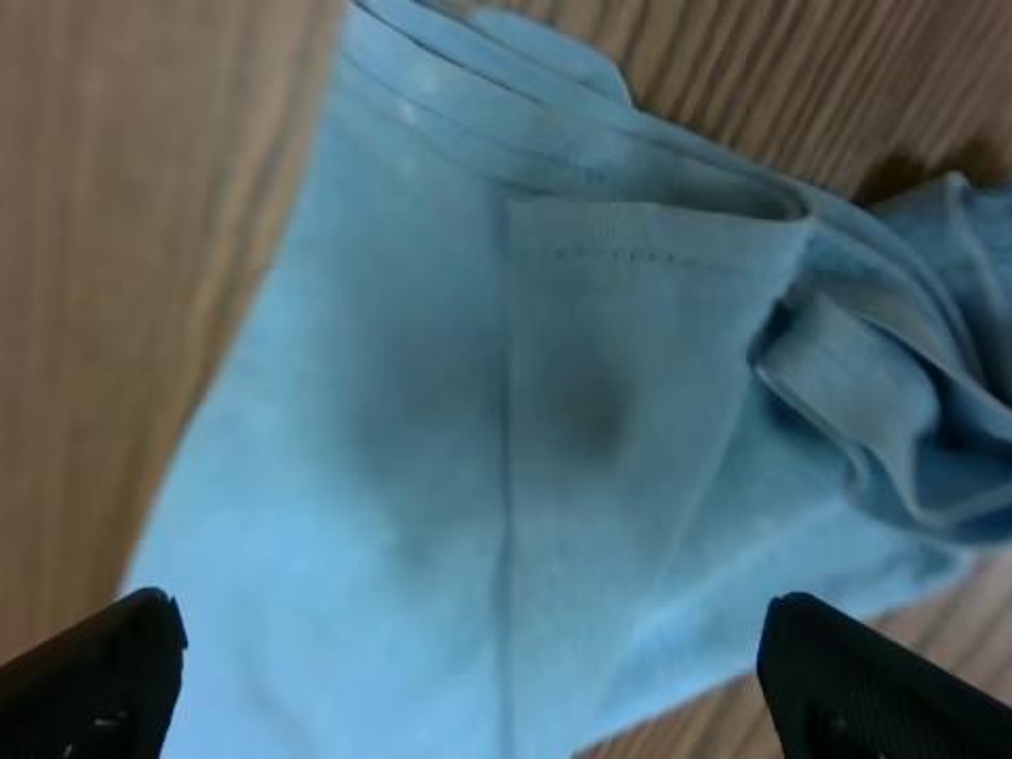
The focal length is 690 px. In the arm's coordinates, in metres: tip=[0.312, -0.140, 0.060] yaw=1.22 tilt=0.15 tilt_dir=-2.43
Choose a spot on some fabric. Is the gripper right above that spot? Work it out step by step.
Fabric: at (629, 393)
Where the gripper would land: (504, 453)
Gap right in the picture ~ 0.024 m
Gap up in the picture ~ 0.016 m
Picture right, in the arm's axes = (cos(yaw), sin(yaw)) = (cos(1.22), sin(1.22)) = (0.344, 0.939)
Picture up, in the arm's axes = (-sin(yaw), cos(yaw)) = (-0.939, 0.344)
Move = gap right * picture right + gap up * picture up = 0.024 * (0.344, 0.939) + 0.016 * (-0.939, 0.344) = (-0.007, 0.028) m
Target = tip + move = (0.312, -0.140) + (-0.007, 0.028) = (0.305, -0.112) m
Length of the move = sqrt((-0.007)**2 + 0.028**2) = 0.029 m
Lined up (within 0.02 m)? 0.029 >= 0.02, so no
